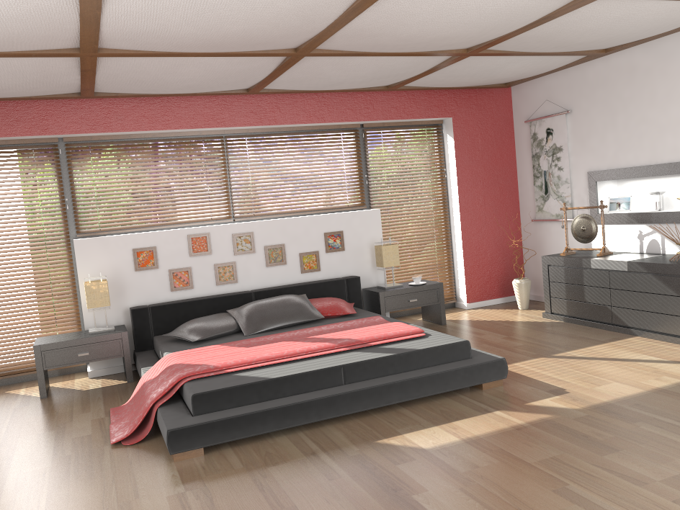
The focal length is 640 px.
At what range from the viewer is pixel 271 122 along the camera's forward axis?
242 inches

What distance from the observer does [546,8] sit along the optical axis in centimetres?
393

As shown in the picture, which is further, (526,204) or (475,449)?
(526,204)

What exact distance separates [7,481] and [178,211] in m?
3.10

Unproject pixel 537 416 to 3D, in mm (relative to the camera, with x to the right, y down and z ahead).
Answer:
(1108, 910, 3587)

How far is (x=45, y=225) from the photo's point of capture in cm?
567

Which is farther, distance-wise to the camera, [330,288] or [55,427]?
[330,288]

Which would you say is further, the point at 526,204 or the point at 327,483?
the point at 526,204

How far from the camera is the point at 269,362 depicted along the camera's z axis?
4.07m

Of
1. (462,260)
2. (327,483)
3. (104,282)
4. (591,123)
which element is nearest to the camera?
(327,483)

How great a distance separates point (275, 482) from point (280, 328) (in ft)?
7.53

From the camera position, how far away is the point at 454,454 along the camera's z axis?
317cm

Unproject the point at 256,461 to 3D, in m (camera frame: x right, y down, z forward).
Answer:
(-0.43, 1.08, 3.33)

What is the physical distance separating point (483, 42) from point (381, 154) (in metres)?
2.25

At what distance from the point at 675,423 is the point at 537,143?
413 centimetres

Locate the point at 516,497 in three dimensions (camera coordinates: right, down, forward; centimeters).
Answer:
(74, 102, 268)

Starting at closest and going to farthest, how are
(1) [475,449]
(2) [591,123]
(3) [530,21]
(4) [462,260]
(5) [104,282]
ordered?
(1) [475,449], (3) [530,21], (5) [104,282], (2) [591,123], (4) [462,260]

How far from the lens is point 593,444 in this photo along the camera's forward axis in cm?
314

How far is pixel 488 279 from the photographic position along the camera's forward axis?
281 inches

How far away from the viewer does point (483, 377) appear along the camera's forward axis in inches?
162

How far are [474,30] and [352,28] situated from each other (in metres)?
0.82

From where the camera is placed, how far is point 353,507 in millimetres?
2730

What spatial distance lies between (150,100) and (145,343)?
2.16 meters
